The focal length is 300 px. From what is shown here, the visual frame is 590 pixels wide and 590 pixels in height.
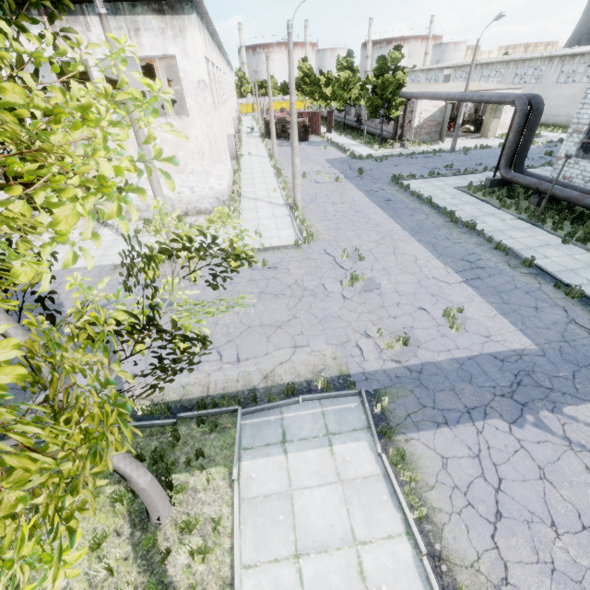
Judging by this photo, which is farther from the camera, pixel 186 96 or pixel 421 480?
pixel 186 96

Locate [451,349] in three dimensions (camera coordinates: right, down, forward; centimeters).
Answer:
(456, 160, 862)

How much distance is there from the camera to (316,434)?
22.1ft

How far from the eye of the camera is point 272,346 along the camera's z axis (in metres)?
9.10

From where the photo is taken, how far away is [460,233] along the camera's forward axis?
14.9 meters

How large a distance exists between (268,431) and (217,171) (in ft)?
51.5

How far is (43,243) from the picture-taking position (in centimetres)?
228

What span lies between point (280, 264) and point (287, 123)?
3637 cm

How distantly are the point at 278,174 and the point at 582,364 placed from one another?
23.6 m

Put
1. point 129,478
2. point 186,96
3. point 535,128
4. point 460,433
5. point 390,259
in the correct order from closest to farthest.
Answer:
point 129,478 < point 460,433 < point 390,259 < point 186,96 < point 535,128

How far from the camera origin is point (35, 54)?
206 centimetres

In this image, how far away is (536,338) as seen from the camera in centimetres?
880

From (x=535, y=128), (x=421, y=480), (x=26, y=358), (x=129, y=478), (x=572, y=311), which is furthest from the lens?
(x=535, y=128)

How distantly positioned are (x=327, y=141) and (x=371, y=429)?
133 feet

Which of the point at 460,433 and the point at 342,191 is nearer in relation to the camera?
the point at 460,433

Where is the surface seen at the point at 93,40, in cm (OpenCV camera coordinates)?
(-938, -1187, 1374)

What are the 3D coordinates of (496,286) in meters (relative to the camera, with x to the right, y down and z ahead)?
(7.56, -0.33, 11.07)

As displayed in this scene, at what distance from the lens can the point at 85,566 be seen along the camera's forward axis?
16.6 feet

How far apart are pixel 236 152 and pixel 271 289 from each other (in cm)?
1774

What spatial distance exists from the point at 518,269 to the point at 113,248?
18.9 metres

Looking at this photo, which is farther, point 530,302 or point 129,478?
point 530,302

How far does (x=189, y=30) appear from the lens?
1403cm

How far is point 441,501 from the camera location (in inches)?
219
